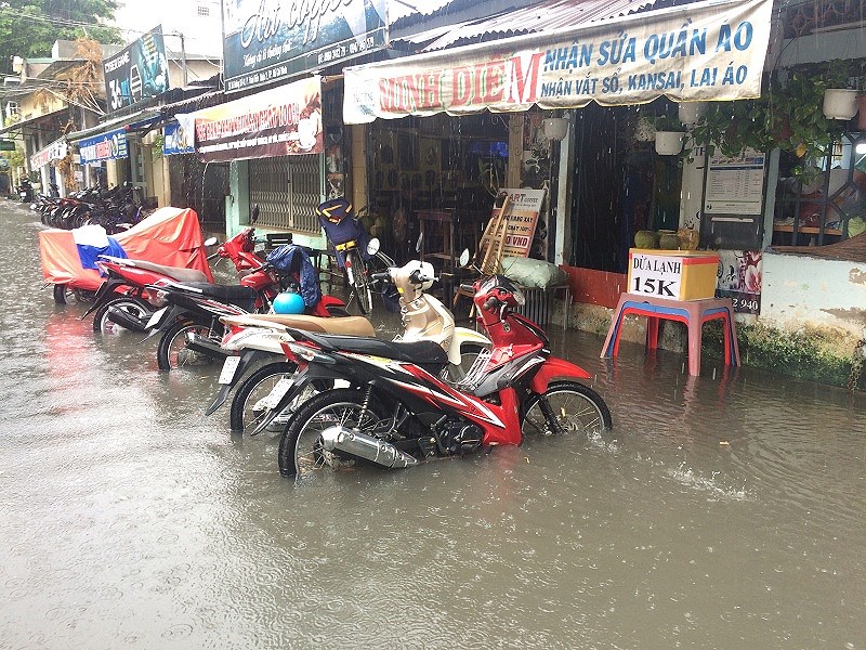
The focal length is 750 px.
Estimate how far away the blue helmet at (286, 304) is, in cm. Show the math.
Endpoints: (272, 304), (305, 304)
Physical size ≈ 25.6 cm
Size in the image = 305 - 272 = 33 px
Distance from the camera = focal length * physical size / size in the image = 750 * 25.6 / 33 = 581.8 cm
